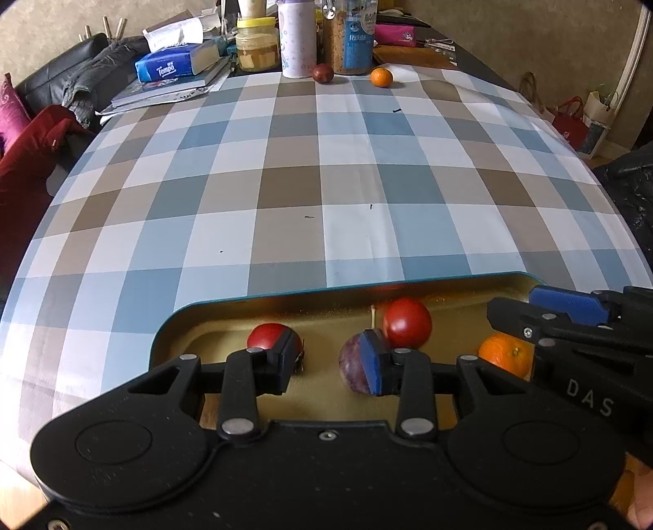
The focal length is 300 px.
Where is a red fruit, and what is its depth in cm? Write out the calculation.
Location: (407, 321)
Opposite edges: (382, 323), (432, 323)
Span in the image = 432 - 382 = 50 px
True span ~ 3.5 cm
Distance = focal length * true span / span in the image = 300 * 3.5 / 50 = 21.0 cm
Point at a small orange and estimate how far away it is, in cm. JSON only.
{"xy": [381, 77], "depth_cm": 43.8}
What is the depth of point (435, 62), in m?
0.525
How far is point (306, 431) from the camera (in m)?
0.059
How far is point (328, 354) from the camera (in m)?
0.210
